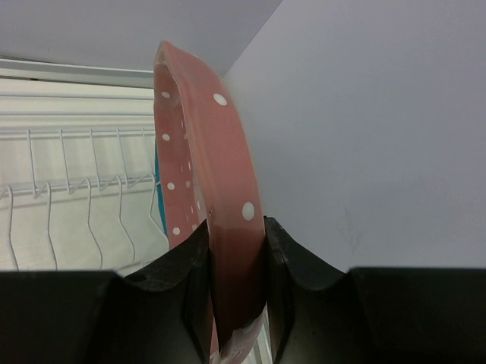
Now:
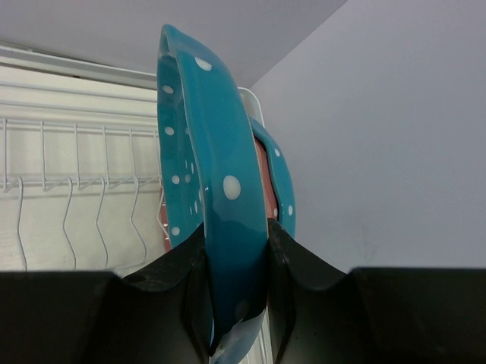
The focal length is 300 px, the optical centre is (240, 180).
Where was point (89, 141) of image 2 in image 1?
[77, 145]
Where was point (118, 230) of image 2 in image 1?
[111, 231]
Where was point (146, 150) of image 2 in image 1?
[135, 149]
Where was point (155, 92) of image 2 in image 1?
[141, 89]
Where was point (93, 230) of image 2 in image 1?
[85, 233]
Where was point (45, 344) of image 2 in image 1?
on the gripper
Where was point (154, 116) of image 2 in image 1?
[142, 115]
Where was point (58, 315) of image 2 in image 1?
on the gripper
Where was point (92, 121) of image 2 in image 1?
[78, 125]
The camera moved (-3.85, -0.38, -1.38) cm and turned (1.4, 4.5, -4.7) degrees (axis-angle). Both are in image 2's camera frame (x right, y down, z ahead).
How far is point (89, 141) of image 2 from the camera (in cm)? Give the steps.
Same point in image 1: (77, 145)
Lens distortion: small
With the camera's turn undone = (77, 145) rotated by (-1.4, -4.5, 4.7) degrees = (49, 136)
Parallax in x = 49 - 89 = -40 px
Pixels from centre = 49 - 240 = -191 px
Depth = (focal length * move right - pixels from centre * move ahead) / parallax = (300 * (-3.85) - (-191) * (-1.38)) / (-40) = (-1155 - 263.58) / (-40) = -1418.58 / (-40) = 35.5 cm
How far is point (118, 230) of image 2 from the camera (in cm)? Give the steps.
Same point in image 1: (111, 231)
Lens distortion: small
With the camera's turn undone = (111, 231) rotated by (-1.4, -4.5, 4.7) degrees = (77, 228)
Parallax in x = 77 - 118 = -41 px
Pixels from centre = 77 - 240 = -163 px
Depth = (focal length * move right - pixels from centre * move ahead) / parallax = (300 * (-3.85) - (-163) * (-1.38)) / (-41) = (-1155 - 224.94) / (-41) = -1379.94 / (-41) = 33.7 cm
